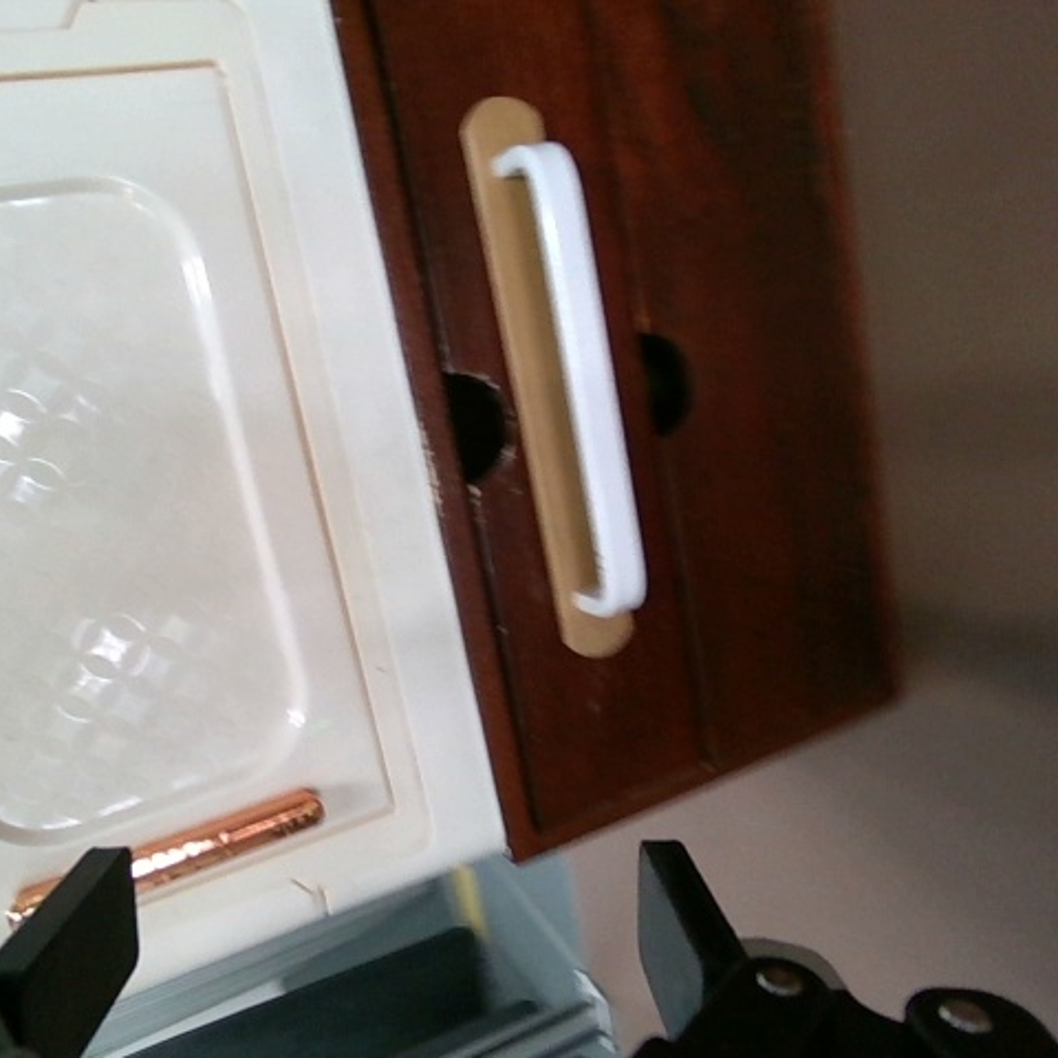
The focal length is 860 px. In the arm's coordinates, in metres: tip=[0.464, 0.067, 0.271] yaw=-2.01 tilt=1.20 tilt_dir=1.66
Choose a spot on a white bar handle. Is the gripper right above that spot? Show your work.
White bar handle: at (583, 375)
Where the gripper would land: right of the picture
Gap right in the picture ≈ -0.124 m
Gap up in the picture ≈ 0.010 m
Picture right, in the arm's axes = (cos(yaw), sin(yaw)) = (cos(-2.01), sin(-2.01)) = (-0.425, -0.905)
Picture up, in the arm's axes = (-sin(yaw), cos(yaw)) = (0.905, -0.425)
Move = gap right · picture right + gap up · picture up = -0.124 · (-0.425, -0.905) + 0.010 · (0.905, -0.425) = (0.062, 0.108) m
New position = tip + move = (0.464, 0.067) + (0.062, 0.108) = (0.526, 0.175) m
Length of the move = √(0.062² + 0.108²) = 0.125 m
Lined up (within 0.02 m)? 0.125 ≥ 0.02, so no
